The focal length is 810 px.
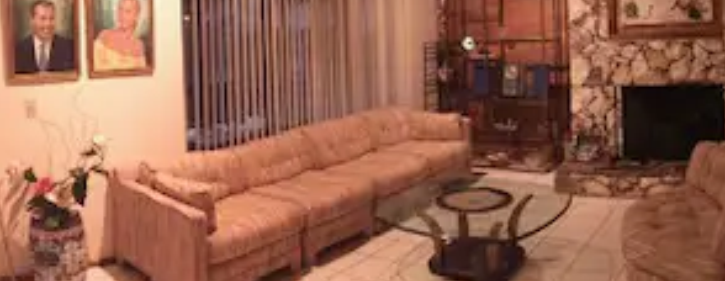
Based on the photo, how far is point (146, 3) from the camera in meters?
4.61

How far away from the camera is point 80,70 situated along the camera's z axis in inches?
174

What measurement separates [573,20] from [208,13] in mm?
2994

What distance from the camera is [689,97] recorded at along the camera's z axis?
6184 millimetres

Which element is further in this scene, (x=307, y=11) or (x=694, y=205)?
(x=307, y=11)

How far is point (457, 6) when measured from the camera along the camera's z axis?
7.32 m

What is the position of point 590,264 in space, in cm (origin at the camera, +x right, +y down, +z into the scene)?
(119, 65, 418)

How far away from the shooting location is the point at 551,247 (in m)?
4.51

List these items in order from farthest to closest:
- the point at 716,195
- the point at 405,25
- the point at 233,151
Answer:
1. the point at 405,25
2. the point at 233,151
3. the point at 716,195

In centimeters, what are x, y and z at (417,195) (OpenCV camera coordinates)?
(32, 31, 457)

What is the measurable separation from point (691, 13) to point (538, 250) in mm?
2687

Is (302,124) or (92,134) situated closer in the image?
(92,134)

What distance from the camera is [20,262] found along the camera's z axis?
431 cm

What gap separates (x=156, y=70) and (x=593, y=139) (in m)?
3.50

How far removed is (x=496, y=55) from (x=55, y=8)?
399 cm

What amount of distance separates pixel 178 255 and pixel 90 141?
1.07 metres

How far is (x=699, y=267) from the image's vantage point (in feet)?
10.2

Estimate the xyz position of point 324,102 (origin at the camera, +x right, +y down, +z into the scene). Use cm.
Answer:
(-28, -29, 615)

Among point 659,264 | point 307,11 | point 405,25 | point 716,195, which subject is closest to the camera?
point 659,264

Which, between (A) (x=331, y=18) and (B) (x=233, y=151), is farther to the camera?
(A) (x=331, y=18)

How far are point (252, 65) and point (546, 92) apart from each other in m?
2.70

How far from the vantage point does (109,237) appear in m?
4.57

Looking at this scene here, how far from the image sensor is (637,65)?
20.5 ft
